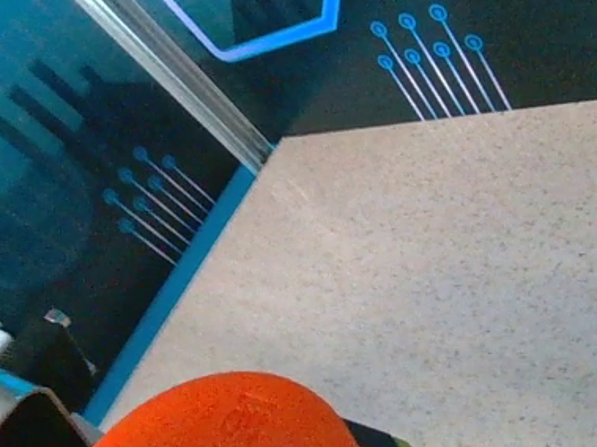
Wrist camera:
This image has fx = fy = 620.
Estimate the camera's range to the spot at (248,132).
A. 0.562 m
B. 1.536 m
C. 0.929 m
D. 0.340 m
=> C.
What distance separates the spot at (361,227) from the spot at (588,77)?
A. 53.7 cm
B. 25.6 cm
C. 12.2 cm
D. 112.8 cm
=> B.
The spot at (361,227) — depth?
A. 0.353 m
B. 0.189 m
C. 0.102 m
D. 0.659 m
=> D.
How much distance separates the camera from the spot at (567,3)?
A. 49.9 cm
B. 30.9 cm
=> A.
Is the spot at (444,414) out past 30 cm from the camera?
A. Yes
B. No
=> A.
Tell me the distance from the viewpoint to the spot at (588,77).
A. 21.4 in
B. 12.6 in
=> A.
